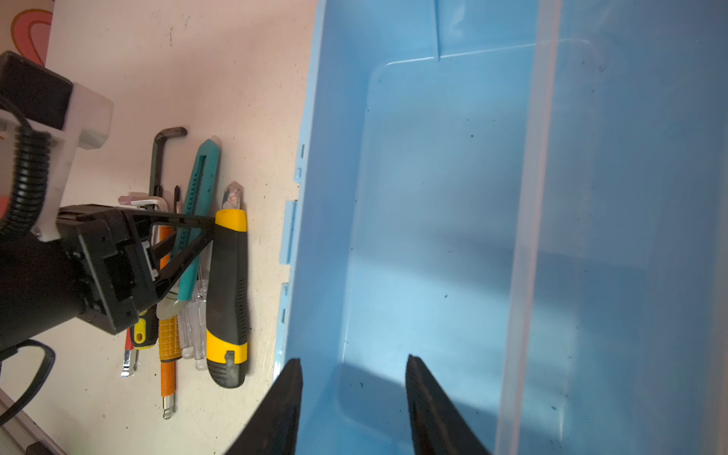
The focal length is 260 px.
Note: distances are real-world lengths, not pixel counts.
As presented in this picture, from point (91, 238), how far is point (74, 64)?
417 millimetres

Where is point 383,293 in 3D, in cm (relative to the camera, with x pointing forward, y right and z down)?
(18.2, 2.4, 4.5)

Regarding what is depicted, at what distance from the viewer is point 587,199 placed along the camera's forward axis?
0.143 metres

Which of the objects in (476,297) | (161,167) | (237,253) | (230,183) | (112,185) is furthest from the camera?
(112,185)

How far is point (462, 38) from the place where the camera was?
16.0 cm

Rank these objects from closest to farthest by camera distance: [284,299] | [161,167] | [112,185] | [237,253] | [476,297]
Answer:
1. [284,299]
2. [476,297]
3. [237,253]
4. [161,167]
5. [112,185]

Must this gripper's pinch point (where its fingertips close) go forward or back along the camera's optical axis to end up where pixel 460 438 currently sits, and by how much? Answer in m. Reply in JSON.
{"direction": "back", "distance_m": 0.035}

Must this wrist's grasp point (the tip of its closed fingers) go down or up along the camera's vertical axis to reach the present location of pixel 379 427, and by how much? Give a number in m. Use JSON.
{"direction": "down", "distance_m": 0.080}

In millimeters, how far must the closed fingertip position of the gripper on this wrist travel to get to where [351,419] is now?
121

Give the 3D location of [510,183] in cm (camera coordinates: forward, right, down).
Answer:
(15.7, 9.9, -2.5)

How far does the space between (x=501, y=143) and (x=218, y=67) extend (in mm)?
272

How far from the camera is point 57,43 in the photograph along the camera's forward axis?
1.317ft

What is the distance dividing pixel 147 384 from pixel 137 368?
0.022m

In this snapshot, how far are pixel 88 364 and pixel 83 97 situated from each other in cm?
33.1

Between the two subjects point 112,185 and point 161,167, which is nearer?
point 161,167

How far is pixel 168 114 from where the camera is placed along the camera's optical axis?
0.287m

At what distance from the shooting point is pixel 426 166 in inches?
6.93

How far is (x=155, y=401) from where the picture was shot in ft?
0.881

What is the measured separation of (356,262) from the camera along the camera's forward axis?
0.191m

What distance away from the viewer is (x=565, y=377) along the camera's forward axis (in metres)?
0.142

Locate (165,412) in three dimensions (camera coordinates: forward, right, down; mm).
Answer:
(249, -180, 170)

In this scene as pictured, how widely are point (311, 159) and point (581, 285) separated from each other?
0.162 m

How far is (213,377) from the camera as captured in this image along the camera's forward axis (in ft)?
0.714

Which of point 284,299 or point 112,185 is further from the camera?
point 112,185

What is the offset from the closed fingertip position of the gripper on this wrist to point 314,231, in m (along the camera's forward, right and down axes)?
(0.049, -0.019, -0.048)

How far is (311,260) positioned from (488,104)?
146 mm

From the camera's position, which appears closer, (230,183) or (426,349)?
(426,349)
